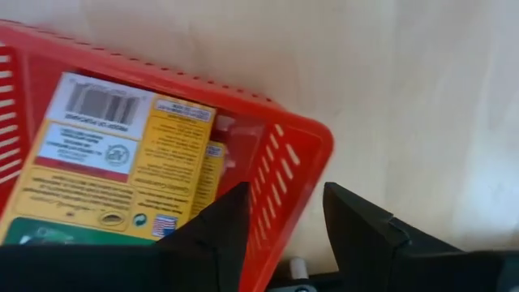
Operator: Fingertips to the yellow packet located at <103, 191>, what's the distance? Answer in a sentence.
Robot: The gap from the gripper tips to the yellow packet located at <103, 191> is around 77 millimeters.
